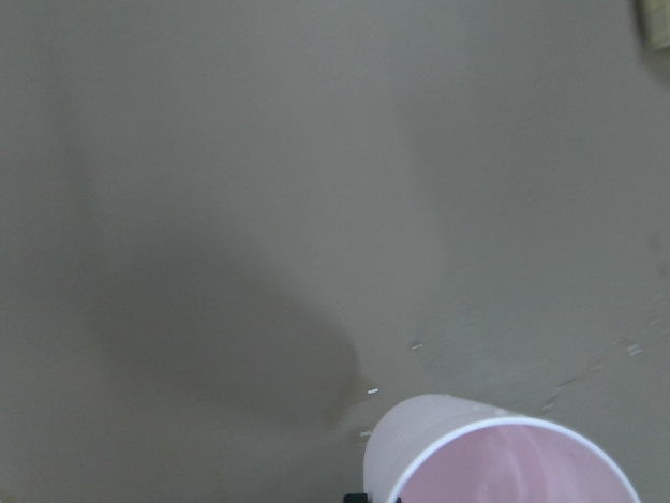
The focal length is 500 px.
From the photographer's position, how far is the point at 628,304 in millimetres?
288

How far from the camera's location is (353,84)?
247 mm

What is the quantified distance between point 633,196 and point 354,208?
6.56 inches

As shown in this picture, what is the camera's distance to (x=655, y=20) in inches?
11.23

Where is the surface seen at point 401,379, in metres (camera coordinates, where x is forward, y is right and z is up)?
(0.258, 0.034, -0.066)

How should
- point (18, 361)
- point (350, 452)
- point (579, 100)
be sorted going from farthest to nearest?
point (579, 100)
point (350, 452)
point (18, 361)

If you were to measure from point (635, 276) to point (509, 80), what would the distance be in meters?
0.135

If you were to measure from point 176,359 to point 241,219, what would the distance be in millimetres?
72

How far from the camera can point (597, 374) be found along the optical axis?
0.285 meters

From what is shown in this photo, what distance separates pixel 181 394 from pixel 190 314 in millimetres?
37

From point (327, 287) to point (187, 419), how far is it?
91 mm

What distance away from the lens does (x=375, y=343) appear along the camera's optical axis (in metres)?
0.254

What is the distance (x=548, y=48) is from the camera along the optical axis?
271 mm

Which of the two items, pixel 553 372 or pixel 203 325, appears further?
pixel 553 372

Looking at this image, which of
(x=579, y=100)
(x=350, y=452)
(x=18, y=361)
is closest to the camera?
(x=18, y=361)

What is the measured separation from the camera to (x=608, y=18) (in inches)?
10.96

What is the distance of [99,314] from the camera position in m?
0.224

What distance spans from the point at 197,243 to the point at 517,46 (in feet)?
0.642

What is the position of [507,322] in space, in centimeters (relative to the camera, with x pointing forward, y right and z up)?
(27.1, 9.4, -3.8)

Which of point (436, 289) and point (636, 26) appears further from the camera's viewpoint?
point (636, 26)

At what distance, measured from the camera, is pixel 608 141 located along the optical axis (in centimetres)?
28.2

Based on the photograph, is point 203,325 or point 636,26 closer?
point 203,325

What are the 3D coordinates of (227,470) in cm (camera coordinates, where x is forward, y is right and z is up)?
(23.9, -5.1, -10.5)
